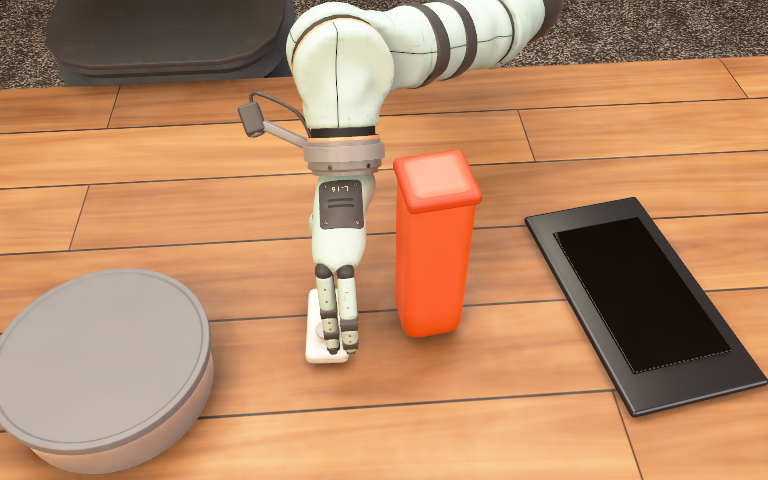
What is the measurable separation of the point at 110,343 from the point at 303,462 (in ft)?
0.606

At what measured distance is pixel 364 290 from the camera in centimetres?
67.9

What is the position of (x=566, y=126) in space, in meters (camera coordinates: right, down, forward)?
(0.221, -0.138, 0.852)

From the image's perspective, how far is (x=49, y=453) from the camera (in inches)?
20.85

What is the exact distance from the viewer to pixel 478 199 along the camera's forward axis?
515 millimetres

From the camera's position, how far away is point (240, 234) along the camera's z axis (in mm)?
730

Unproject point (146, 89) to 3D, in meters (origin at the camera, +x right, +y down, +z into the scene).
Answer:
(-0.306, -0.194, 0.906)

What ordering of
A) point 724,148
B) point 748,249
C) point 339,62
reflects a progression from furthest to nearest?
point 724,148
point 748,249
point 339,62

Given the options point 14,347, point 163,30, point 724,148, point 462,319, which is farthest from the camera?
point 163,30

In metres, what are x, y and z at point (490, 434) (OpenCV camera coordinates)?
(0.087, 0.159, 0.575)

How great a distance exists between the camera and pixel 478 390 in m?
0.603

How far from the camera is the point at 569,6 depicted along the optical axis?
2532 millimetres

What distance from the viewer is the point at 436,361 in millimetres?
623

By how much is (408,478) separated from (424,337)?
0.442 ft

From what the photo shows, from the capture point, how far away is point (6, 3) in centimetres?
255.4

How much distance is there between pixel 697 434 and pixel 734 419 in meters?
0.037

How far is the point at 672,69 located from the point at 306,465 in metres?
0.711

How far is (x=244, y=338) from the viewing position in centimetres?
64.1

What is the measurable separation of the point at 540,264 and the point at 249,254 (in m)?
0.293

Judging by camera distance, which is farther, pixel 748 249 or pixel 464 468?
pixel 748 249

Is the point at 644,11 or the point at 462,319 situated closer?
the point at 462,319

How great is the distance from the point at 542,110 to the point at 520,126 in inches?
1.77

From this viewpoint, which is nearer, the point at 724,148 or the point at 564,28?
the point at 724,148
